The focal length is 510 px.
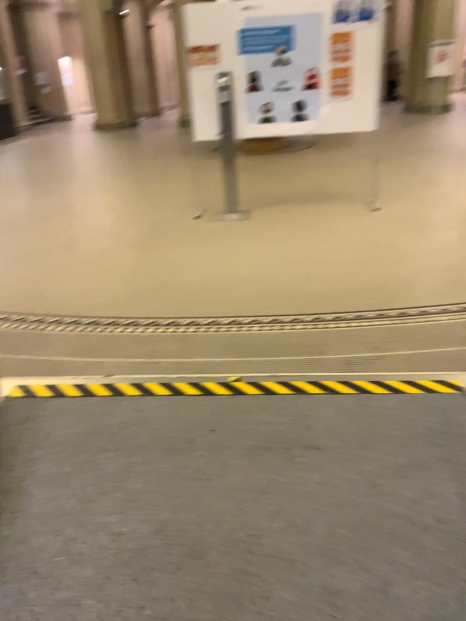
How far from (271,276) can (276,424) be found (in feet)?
5.54

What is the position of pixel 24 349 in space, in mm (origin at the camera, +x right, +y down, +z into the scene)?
(-1155, 254, 2861)

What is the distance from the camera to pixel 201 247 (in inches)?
173

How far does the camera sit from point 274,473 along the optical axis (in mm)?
1866

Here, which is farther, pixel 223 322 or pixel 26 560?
pixel 223 322

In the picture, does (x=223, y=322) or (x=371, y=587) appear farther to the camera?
(x=223, y=322)

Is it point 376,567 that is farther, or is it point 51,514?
point 51,514

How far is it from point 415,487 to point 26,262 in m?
3.56

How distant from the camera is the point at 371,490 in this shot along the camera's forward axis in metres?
1.76

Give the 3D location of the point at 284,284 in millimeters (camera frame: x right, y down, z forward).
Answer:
(357, -137, 3527)

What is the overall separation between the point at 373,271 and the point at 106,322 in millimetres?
1869

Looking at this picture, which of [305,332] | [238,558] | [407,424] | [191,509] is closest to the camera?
[238,558]

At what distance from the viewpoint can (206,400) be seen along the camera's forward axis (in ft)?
7.62

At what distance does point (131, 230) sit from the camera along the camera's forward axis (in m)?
4.93

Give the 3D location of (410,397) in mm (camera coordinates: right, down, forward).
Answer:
(776, 410, 2238)

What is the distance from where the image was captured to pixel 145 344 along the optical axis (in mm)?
2846

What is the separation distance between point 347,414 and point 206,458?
627mm

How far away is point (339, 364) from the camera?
254cm

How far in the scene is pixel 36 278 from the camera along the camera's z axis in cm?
390

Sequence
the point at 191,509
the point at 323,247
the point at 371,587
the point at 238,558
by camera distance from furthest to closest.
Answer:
the point at 323,247 > the point at 191,509 > the point at 238,558 > the point at 371,587

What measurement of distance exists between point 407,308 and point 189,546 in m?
2.01

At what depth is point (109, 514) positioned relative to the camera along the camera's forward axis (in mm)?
1739

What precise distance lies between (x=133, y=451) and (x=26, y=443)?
46cm
